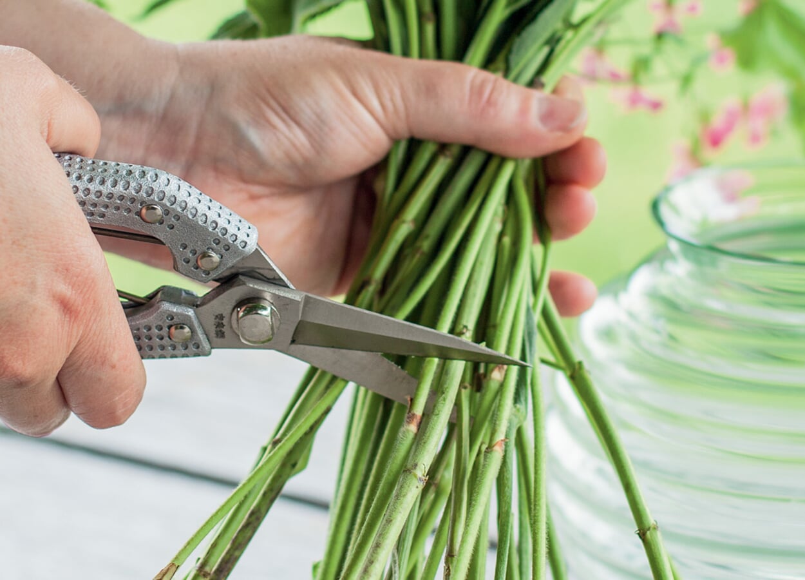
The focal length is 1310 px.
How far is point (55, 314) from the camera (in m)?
0.34
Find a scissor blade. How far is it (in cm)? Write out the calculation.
Pixel: (383, 334)
Opposite edges: (299, 319), (527, 364)
Size in pixels = √((527 − 299)² + (364 − 319)²) = 232 px
Physical size ≈ 6.7 cm
Distance = focal length × physical size / size in pixels = 1310 × 6.7 / 232 = 37.8 cm
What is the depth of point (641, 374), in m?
0.45
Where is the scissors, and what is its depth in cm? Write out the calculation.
Pixel: (242, 285)
Opposite edges: (55, 156), (522, 363)
Size in pixels = √((522 − 55)² + (363 − 156)²) = 511 px
Physical size ≈ 14.7 cm
Distance = focal length × physical size / size in pixels = 1310 × 14.7 / 511 = 37.7 cm
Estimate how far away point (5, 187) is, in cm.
32.6
